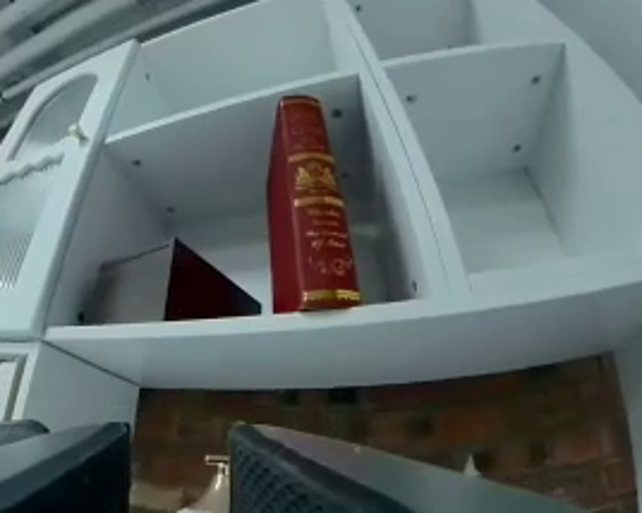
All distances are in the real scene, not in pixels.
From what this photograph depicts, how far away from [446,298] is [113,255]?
1.418 ft

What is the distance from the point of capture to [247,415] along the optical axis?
0.543m

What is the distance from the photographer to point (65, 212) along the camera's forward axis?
376mm

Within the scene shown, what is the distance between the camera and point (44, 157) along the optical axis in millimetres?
455

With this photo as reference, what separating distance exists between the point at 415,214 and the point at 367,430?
336mm

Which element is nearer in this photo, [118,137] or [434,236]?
[434,236]

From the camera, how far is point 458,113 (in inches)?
20.59

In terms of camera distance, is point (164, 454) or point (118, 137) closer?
point (118, 137)

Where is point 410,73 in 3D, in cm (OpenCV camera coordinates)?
(12.6, -23.0, 46.0)

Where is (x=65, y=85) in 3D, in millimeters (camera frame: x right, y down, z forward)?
(-525, -385, 602)

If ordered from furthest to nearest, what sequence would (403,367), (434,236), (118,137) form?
(118,137), (403,367), (434,236)

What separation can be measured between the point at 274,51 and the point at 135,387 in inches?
27.30

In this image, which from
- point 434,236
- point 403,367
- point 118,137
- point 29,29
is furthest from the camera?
point 29,29

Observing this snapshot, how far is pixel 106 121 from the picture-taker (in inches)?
19.10

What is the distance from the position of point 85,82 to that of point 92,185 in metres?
0.341

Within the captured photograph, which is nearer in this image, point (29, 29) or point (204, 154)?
point (204, 154)

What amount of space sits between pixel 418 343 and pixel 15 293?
0.442m

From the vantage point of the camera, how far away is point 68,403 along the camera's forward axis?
33.8 cm

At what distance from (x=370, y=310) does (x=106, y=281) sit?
0.943ft

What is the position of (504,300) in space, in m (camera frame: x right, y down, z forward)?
(0.142, 0.033, 0.290)

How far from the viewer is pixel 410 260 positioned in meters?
0.374

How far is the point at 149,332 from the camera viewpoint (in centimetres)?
30.3

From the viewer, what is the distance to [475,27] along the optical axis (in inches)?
26.00
